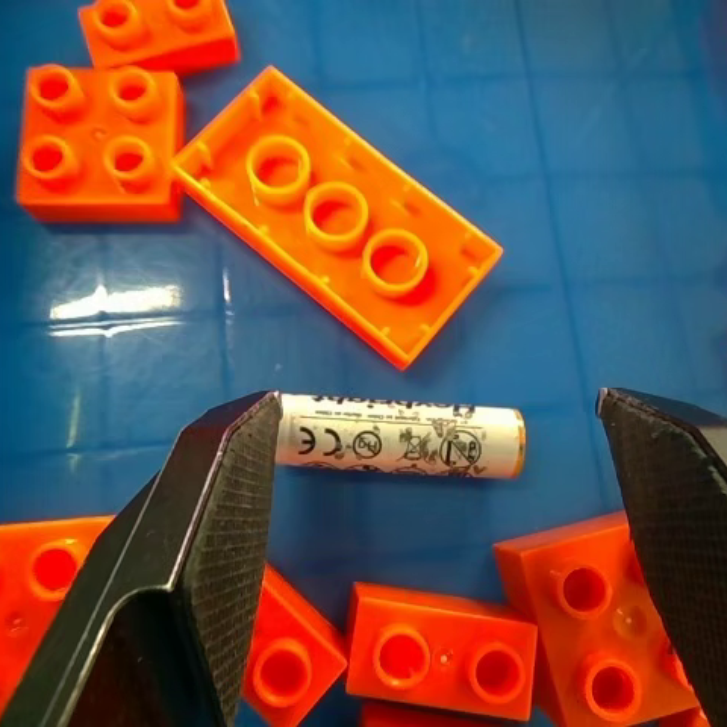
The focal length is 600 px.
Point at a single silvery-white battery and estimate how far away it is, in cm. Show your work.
Location: (402, 439)
Edges: (399, 472), (403, 402)
Span in the image = sqrt((403 - 399)^2 + (472 - 402)^2) = 70 px
Actual span: about 1.3 cm
Distance = focal length * actual span / span in the image = 600 * 1.3 / 70 = 11.1 cm
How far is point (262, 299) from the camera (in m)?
0.126
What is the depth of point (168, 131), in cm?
12.3
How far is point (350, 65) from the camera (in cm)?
14.0
